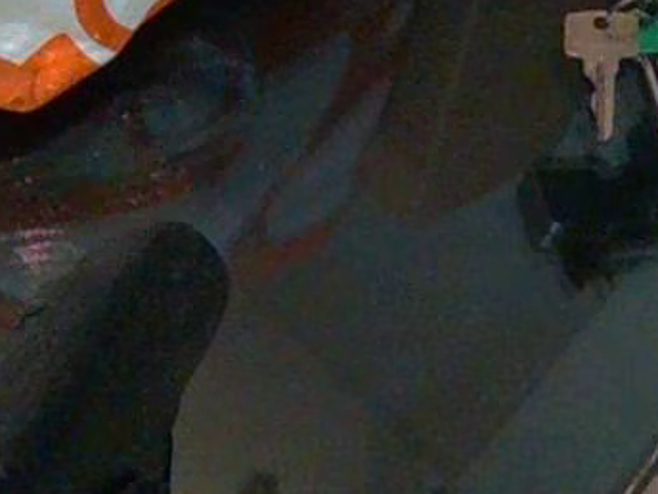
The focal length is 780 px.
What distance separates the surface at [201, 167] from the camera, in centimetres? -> 26cm
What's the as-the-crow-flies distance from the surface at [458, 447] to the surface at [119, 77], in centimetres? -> 16cm
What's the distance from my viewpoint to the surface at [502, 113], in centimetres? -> 27cm
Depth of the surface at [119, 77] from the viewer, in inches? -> 11in
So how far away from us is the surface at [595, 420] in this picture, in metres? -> 0.23m
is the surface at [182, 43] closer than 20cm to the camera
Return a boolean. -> false
